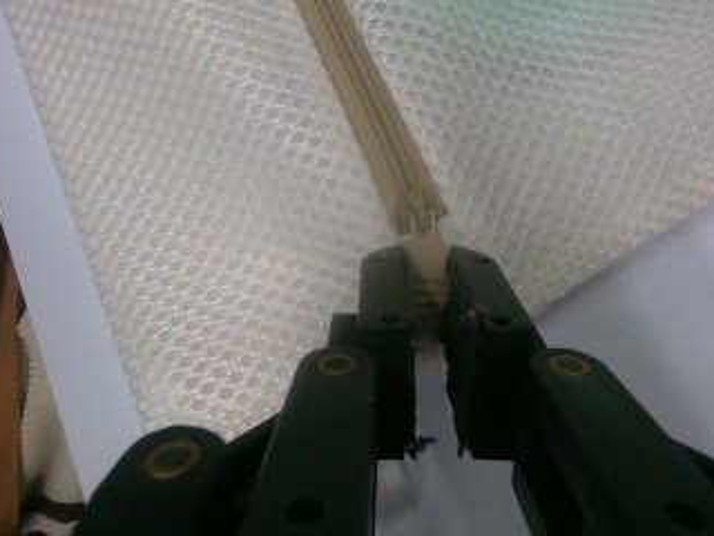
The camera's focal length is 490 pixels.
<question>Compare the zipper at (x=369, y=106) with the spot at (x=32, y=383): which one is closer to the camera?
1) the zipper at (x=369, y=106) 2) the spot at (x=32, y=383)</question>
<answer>1</answer>
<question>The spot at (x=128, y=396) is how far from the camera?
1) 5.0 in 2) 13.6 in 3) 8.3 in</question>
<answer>1</answer>
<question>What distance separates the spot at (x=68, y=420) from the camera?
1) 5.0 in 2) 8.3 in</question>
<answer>1</answer>
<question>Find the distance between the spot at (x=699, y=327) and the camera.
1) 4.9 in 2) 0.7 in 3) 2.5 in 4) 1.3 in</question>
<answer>1</answer>
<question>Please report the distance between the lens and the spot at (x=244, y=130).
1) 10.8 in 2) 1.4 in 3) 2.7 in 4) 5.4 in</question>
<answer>4</answer>
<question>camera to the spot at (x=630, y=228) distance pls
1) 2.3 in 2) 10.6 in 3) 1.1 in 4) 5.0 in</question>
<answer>4</answer>
